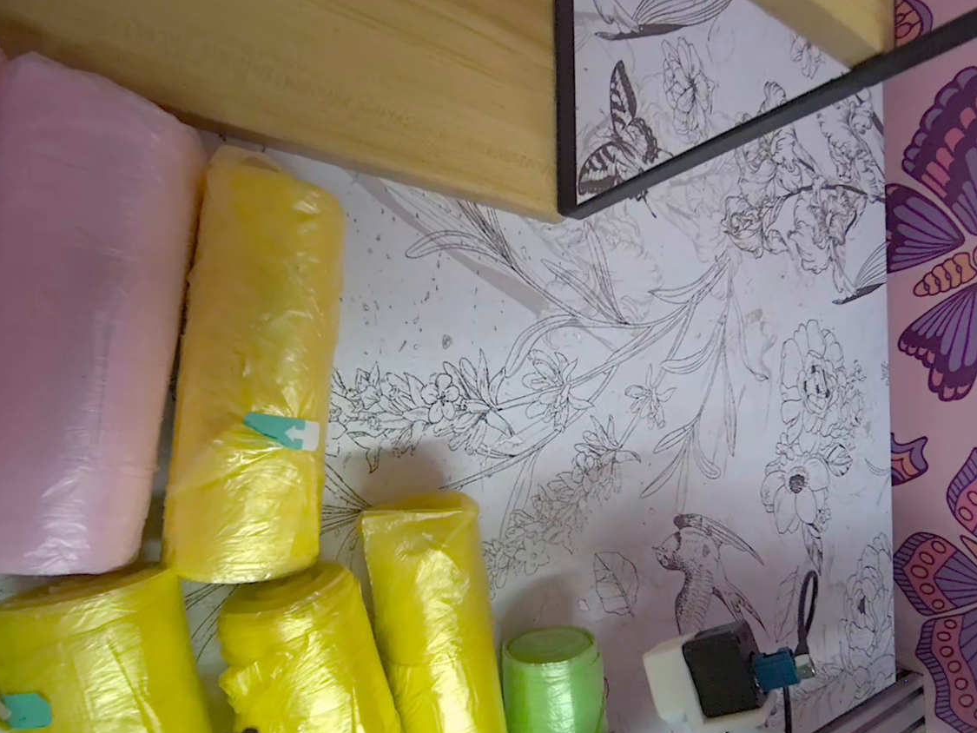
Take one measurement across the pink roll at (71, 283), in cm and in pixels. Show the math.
True size ≈ 13.8 cm
Edge pixels: (24, 573), (105, 80)
Size in pixels = sqrt((105 - 24)^2 + (573 - 80)^2) = 500 px
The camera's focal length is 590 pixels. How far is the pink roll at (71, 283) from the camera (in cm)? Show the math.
Depth = focal length * true size / size in pixels = 590 * 13.8 / 500 = 16.3 cm
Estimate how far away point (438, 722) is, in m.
0.247
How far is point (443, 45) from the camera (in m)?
0.281
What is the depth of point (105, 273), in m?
0.178
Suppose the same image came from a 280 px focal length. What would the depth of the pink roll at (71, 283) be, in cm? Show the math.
Depth = focal length * true size / size in pixels = 280 * 13.8 / 500 = 7.7 cm
